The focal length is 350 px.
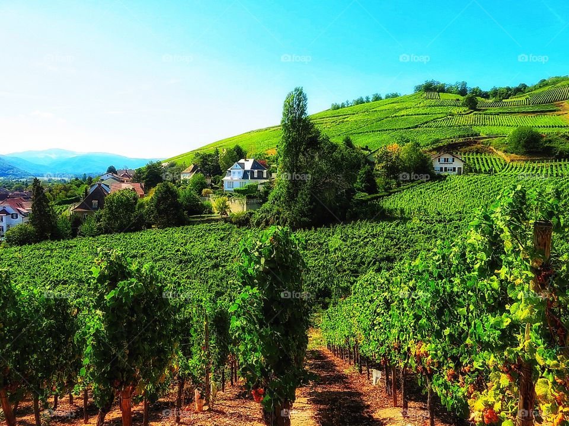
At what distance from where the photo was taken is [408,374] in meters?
15.4

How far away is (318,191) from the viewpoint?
42.6 m

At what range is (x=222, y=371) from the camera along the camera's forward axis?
12938 mm

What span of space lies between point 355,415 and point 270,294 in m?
6.38

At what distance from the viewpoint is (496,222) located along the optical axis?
4445 millimetres

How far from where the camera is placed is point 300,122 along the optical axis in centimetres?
4522

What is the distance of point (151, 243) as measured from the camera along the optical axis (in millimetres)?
42219

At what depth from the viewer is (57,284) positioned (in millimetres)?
31734

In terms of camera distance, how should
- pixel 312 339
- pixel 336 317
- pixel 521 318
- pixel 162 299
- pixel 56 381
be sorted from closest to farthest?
pixel 521 318 → pixel 162 299 → pixel 56 381 → pixel 336 317 → pixel 312 339

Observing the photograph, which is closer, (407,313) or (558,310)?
(558,310)

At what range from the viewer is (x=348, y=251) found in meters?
34.3

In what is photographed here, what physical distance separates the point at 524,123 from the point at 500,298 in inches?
3290

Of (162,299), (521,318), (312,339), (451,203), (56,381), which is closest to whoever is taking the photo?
(521,318)

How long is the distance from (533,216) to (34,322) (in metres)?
10.3

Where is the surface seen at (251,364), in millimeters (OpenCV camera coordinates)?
(-566, 2560, 5930)

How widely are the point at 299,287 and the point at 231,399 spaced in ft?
25.9

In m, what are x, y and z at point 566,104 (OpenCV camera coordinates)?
(62.11, -23.97, 77.31)

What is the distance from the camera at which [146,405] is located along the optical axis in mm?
8086

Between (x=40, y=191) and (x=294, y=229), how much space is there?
36.1 metres

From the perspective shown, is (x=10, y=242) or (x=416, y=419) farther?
(x=10, y=242)

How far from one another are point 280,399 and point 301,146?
40.8 m

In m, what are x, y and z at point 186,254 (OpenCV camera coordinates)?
(-10.69, 4.49, 38.22)

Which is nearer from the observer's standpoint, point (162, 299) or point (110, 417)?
point (162, 299)
